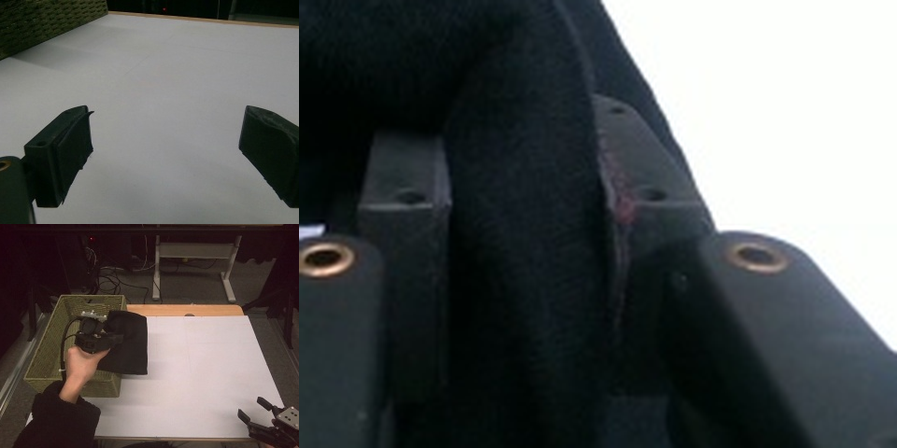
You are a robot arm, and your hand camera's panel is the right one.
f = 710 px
Q1. Looking at this photo, what's the depth of the black cloth at <313, 4>, in millimeters? A rough figure will do. Don't use digits.
A1. Eighty-nine millimetres

Q2. Looking at this photo, what's the depth of the surface at <602, 183>, in millimeters? A rough figure will do. Don't use digits.
A2. Ninety-seven millimetres

Q3. Looking at this photo, what's the depth of the surface at <563, 69>, in millimeters? A rough figure will do. Don't use digits.
A3. Ninety-eight millimetres

Q4. Looking at this photo, what's the depth of the surface at <667, 242>, in millimeters? A rough figure will do. Don't use digits.
A4. Ninety millimetres

Q5. Looking at this photo, what's the depth of the surface at <411, 215>, in millimeters? A rough figure will do. Don't use digits.
A5. Eighty-two millimetres

Q6. Looking at this photo, what's the depth of the surface at <349, 375>, in millimeters? A rough figure will do. Don't use digits.
A6. Fifty-eight millimetres

Q7. How far away does the surface at <534, 221> sit from the point where this was shot, in millimeters? A rough figure will do. Don't use digits.
A7. Ninety-two millimetres

